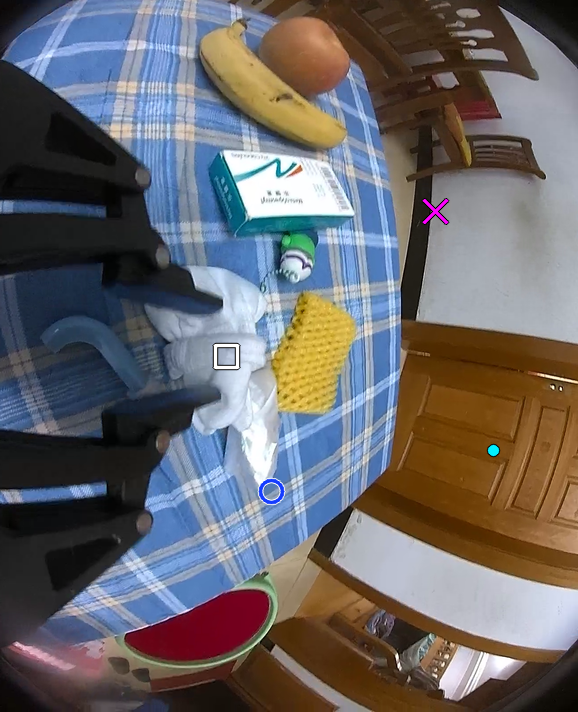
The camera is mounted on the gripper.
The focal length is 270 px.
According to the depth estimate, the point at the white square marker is 116 mm from the camera.
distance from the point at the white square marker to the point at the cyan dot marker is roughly 1421 mm
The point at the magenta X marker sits 1297 mm from the camera.
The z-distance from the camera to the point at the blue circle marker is 201 mm.
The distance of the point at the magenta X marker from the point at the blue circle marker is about 1723 mm.
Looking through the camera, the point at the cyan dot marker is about 970 mm away.
